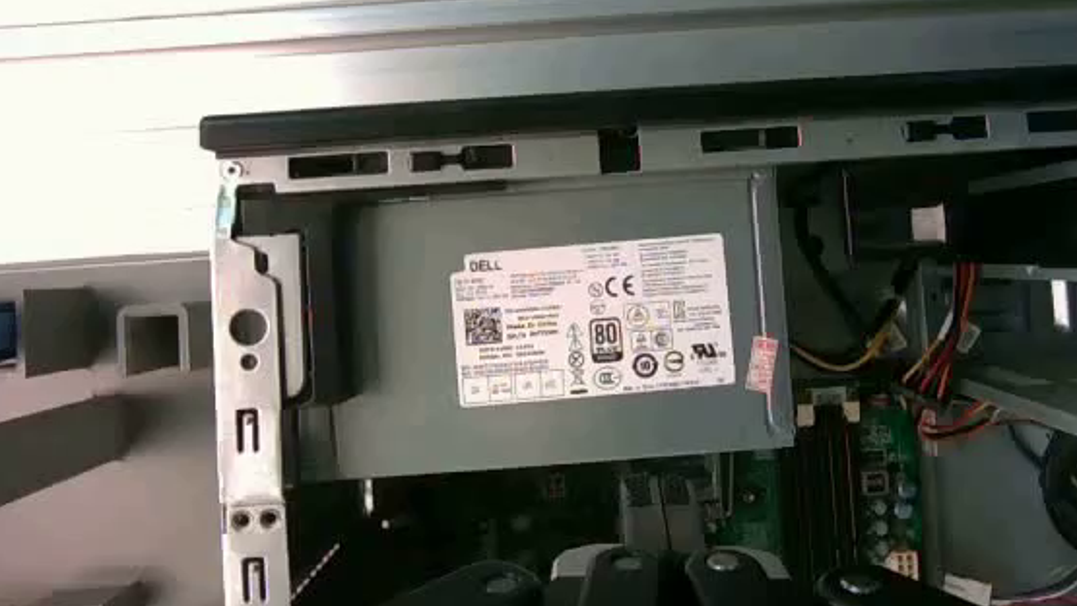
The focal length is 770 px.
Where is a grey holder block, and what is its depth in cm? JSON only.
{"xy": [57, 325], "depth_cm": 34.0}
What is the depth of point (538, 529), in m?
0.342
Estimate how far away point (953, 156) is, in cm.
21.5
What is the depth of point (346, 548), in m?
0.254
